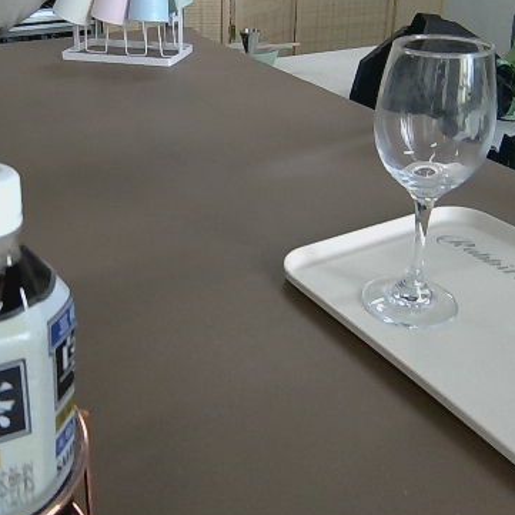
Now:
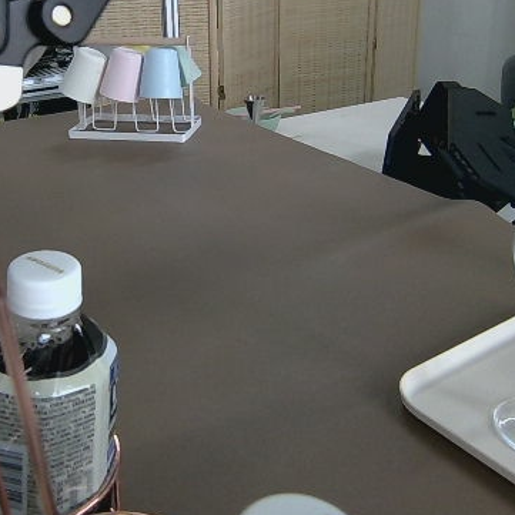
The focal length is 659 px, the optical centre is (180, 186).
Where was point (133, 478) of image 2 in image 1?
hidden
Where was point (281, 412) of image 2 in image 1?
[176, 277]
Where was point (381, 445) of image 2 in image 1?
[255, 305]
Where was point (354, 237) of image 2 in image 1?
[299, 149]
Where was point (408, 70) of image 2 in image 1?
hidden
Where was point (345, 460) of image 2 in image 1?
[219, 313]
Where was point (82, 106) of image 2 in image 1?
[76, 29]
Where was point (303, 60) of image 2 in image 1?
[321, 4]
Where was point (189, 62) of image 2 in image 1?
out of view
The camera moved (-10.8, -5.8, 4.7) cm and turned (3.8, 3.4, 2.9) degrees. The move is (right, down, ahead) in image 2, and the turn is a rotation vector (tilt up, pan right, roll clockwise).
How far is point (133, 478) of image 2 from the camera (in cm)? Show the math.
Match in image 1: hidden, so can't triangulate
Depth ≈ 44.6 cm
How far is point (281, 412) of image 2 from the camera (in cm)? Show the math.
Match in image 1: (176, 277)
Lens distortion: small
With the camera's turn undone = (176, 277) rotated by (-3.8, -3.4, -2.9) degrees = (142, 323)
Parallax in x = 142 - 281 = -139 px
Pixels from centre = 142 - 180 = -38 px
Depth = (focal length × move right - pixels from centre × move ahead) / parallax = (659 × (-10.8) - (-38) × 4.7) / (-139) = (-7117.2 - (-178.6)) / (-139) = -6938.6 / (-139) = 49.9 cm
